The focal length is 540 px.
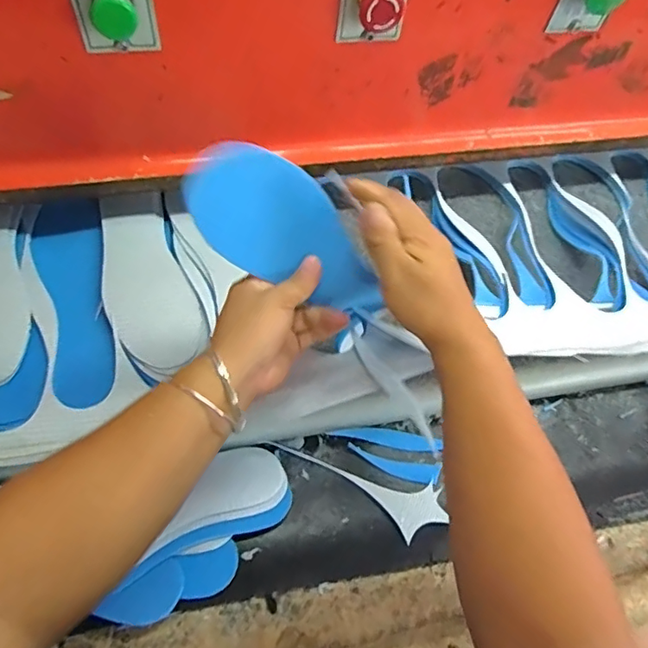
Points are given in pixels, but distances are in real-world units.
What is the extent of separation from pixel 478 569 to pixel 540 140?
50.6 centimetres

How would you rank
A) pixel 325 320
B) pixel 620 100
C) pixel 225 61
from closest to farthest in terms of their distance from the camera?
pixel 325 320, pixel 225 61, pixel 620 100

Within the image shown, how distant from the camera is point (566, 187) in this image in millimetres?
721

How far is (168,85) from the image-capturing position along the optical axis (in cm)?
50.3

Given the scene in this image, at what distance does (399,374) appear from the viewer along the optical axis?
0.502 meters

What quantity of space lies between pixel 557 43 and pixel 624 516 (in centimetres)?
48.1

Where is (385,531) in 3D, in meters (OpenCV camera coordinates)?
(0.059, 0.200, 0.522)

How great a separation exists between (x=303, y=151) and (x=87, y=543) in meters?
0.433

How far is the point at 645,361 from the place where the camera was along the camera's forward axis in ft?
2.021

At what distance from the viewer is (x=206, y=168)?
14.47 inches

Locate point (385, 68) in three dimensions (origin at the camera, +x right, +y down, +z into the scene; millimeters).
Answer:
(60, -249, 531)

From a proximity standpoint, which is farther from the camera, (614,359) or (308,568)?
(614,359)

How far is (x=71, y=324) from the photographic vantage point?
558 millimetres

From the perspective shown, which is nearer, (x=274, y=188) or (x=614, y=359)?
(x=274, y=188)

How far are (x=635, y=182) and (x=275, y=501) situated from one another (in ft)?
2.107

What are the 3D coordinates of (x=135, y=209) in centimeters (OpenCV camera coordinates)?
(-20.9, -12.7, 60.1)

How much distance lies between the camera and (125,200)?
0.593 m

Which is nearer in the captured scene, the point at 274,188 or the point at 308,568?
the point at 274,188

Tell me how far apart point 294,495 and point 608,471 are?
0.331 meters

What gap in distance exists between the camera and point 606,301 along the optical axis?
0.604 metres

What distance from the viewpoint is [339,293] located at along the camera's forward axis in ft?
1.540

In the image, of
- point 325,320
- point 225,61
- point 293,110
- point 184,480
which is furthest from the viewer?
point 293,110

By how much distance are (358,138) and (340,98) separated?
2.33 inches
